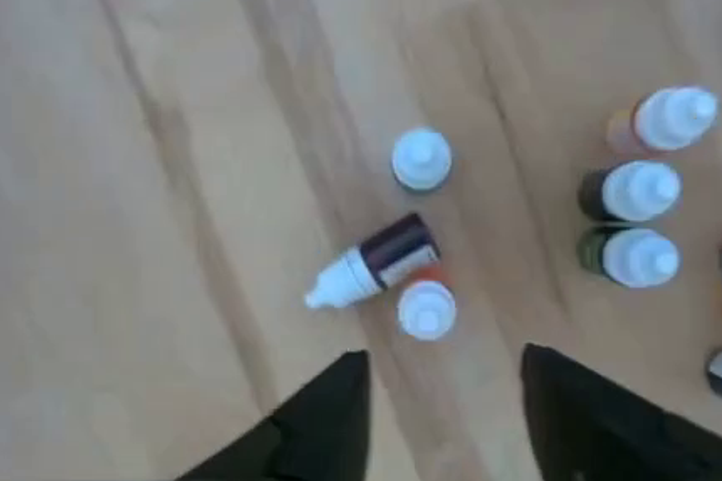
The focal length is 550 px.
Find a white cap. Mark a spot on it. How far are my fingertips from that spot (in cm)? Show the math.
Where the fingertips would meet: at (442, 363), depth ≈ 11.0 cm
White cap: at (423, 150), depth ≈ 15.3 cm
Forward = object depth - fingertip depth = 15.3 - 11.0 = 4.3 cm
Right of the fingertips ≈ -0.1 cm
Down from the fingertips ≈ -5.2 cm
Total distance = sqrt(forward^2 + right^2 + down^2) = sqrt(4.3^2 + (-0.1)^2 + (-5.2)^2) = 6.7 cm
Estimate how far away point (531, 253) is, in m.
0.193
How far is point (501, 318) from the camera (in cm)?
19.5
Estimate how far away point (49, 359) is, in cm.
20.1
